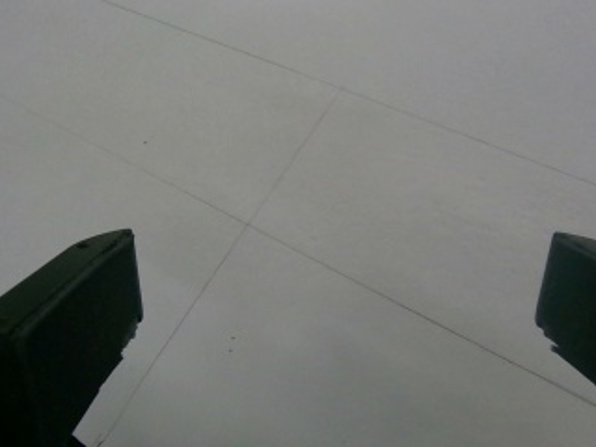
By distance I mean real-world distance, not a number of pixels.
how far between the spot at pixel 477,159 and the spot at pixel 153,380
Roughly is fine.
roughly 176 mm
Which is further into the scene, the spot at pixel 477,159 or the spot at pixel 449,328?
the spot at pixel 477,159
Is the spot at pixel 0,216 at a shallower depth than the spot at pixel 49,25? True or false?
true
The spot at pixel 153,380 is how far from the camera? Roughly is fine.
roughly 163 mm
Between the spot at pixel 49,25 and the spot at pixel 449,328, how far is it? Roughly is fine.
roughly 299 mm
